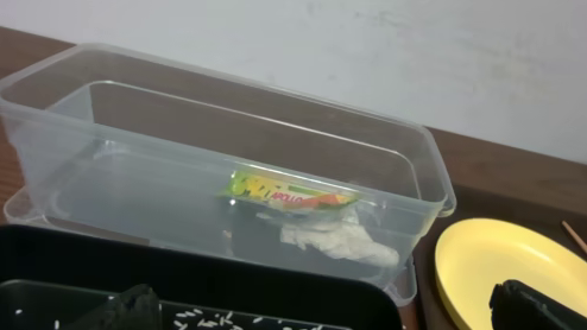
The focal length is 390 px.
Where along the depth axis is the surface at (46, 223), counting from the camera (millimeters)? Approximately 298 mm.
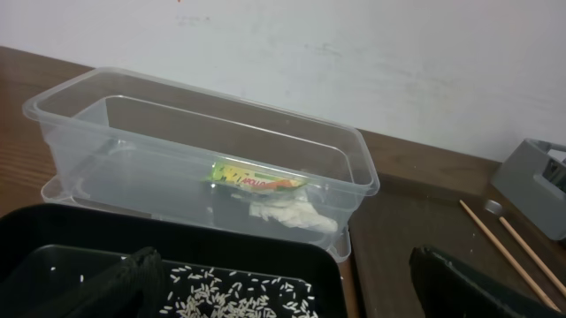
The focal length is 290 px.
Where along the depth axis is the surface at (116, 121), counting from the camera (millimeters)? Approximately 357 mm.
